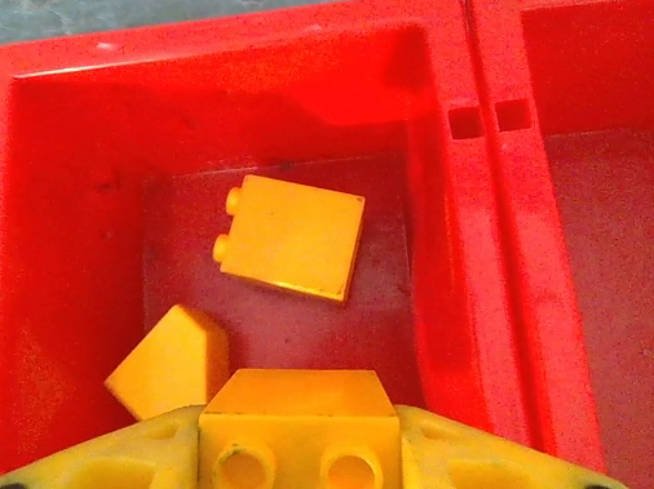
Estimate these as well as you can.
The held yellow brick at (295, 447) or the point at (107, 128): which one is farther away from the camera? The point at (107, 128), by depth.
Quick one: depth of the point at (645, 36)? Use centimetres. 12.5 centimetres, roughly.
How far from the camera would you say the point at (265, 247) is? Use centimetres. Estimated at 15.2 centimetres.
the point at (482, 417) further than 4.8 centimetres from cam yes
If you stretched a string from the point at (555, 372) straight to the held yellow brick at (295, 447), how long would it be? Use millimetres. Roughly 52 millimetres.
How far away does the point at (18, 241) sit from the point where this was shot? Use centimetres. I'd say 11.7 centimetres.
